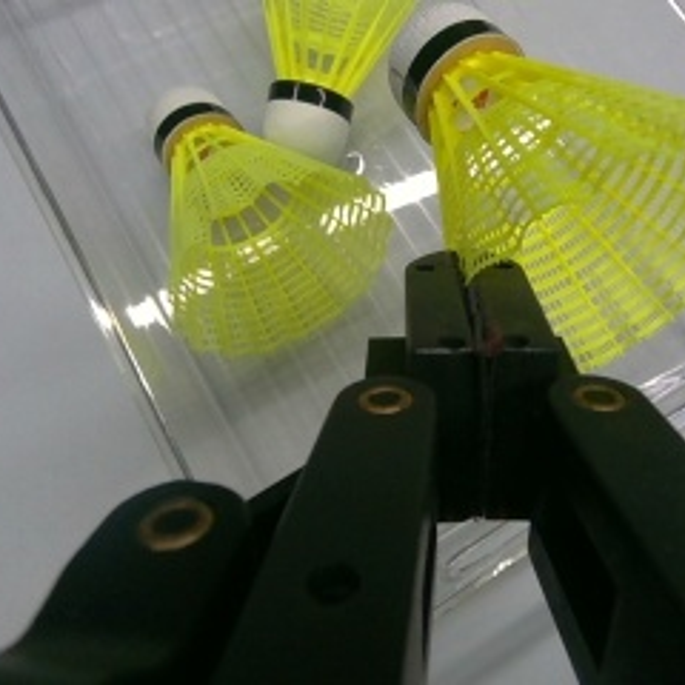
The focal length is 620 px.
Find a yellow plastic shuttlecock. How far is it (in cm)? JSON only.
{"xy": [266, 215], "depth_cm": 19.6}
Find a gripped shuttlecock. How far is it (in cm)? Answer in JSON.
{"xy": [329, 35], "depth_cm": 18.7}
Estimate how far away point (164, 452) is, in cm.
18.6
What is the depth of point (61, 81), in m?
0.212
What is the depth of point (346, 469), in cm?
6.6
